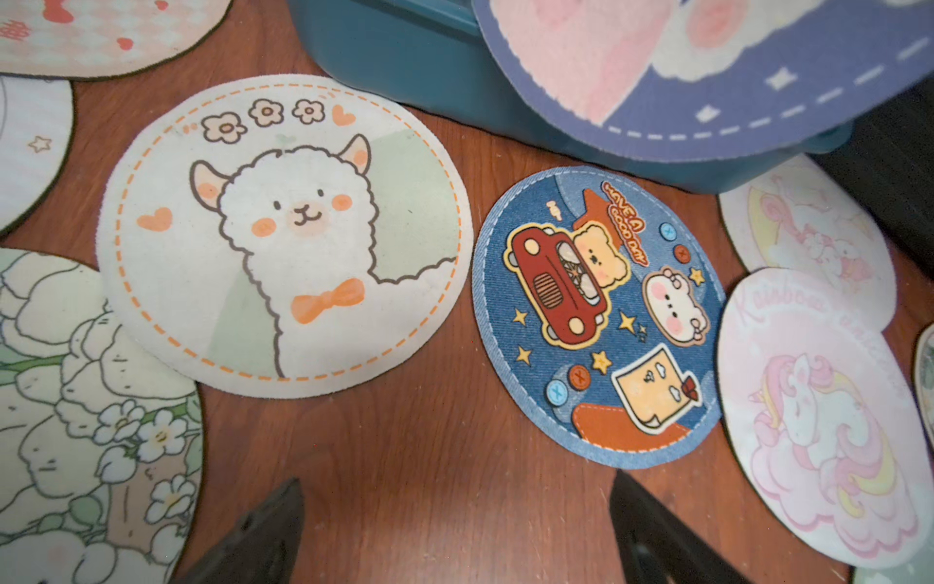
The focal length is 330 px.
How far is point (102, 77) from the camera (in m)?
0.168
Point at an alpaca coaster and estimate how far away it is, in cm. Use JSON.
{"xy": [282, 237], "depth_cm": 16.7}
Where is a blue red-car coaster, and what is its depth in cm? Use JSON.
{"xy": [596, 313], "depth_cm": 19.8}
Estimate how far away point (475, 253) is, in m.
0.190
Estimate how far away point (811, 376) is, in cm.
22.7
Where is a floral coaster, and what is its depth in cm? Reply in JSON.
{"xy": [76, 420], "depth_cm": 12.8}
